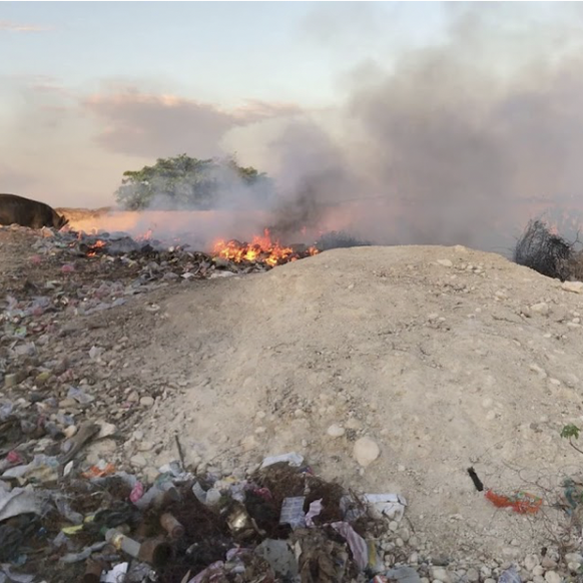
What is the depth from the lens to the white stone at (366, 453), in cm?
334.2
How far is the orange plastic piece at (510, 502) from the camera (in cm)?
304.1
